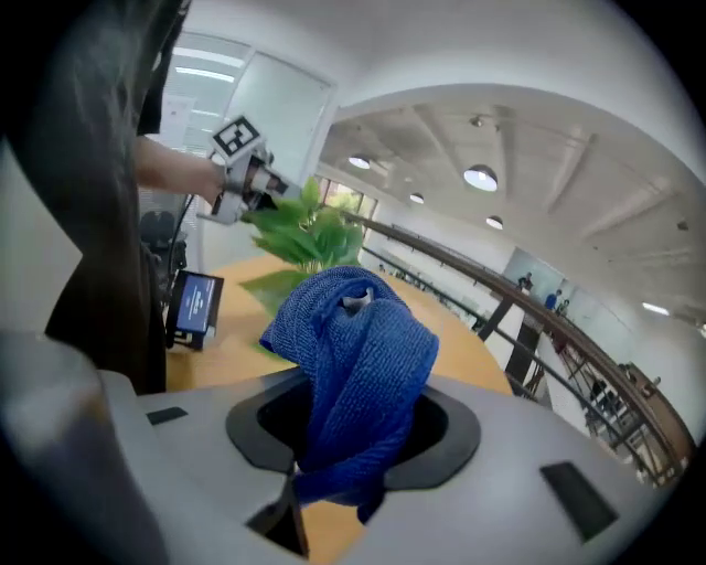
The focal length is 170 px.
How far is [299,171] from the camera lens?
5.020 ft

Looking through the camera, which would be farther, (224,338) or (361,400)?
(224,338)

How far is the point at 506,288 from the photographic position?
64.5cm

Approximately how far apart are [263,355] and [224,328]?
105 mm

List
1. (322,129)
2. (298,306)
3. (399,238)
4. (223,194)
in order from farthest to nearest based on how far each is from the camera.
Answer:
(322,129)
(399,238)
(223,194)
(298,306)

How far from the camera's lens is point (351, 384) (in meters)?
0.07

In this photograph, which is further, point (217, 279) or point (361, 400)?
point (217, 279)

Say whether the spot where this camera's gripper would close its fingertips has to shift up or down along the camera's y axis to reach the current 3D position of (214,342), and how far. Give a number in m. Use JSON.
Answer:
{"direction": "down", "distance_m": 0.055}

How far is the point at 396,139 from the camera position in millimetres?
3165

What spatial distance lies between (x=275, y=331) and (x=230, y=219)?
19.8cm

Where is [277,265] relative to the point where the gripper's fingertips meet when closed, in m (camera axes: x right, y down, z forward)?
(-0.278, -0.120, 0.483)

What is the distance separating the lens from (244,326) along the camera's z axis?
1.001ft

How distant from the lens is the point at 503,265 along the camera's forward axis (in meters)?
4.08

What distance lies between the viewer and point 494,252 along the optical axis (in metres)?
4.27

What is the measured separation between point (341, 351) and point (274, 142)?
1979 millimetres

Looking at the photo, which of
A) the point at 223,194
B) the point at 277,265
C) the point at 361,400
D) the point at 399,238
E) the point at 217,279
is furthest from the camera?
the point at 399,238

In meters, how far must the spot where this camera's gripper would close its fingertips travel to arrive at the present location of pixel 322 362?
0.03

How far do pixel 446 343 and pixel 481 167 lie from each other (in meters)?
2.53

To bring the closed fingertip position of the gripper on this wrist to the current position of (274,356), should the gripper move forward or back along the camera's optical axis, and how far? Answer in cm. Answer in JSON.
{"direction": "forward", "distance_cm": 16.4}

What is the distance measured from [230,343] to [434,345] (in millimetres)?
335

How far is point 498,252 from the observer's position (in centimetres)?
419.5

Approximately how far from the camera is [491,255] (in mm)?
4350

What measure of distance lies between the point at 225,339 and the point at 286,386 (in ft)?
0.94

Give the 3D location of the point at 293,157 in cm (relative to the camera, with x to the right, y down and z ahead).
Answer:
(-61.3, -129.4, 142.0)

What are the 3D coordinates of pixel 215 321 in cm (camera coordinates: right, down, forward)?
(-24.3, 6.7, 24.1)

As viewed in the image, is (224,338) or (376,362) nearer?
(376,362)

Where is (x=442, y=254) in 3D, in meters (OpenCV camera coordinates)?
(0.501, -0.164, 0.869)
